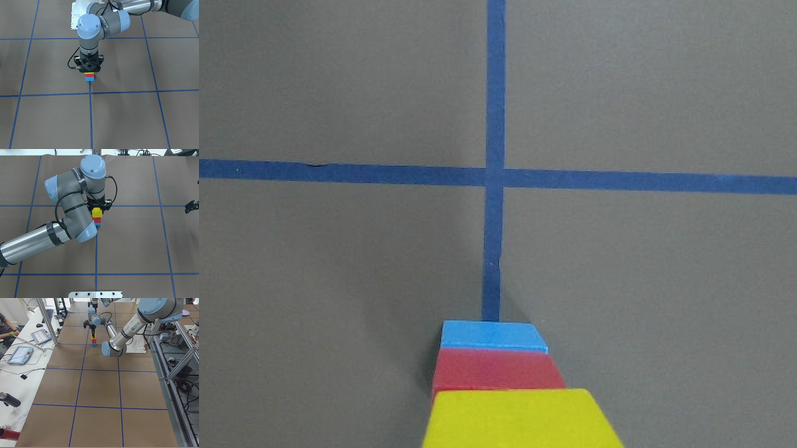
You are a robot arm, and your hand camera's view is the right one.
<question>Estimate how far from the lens point column 557, row 15 is. Report lengths in millimeters.</question>
<answer>273 millimetres</answer>
<question>does point column 255, row 391 sit closer to the lens than the yellow block at column 524, row 440 does</question>
<answer>no</answer>
<question>What's the camera depth reading for point column 331, row 142 (millimeters)?</question>
<answer>269 millimetres</answer>
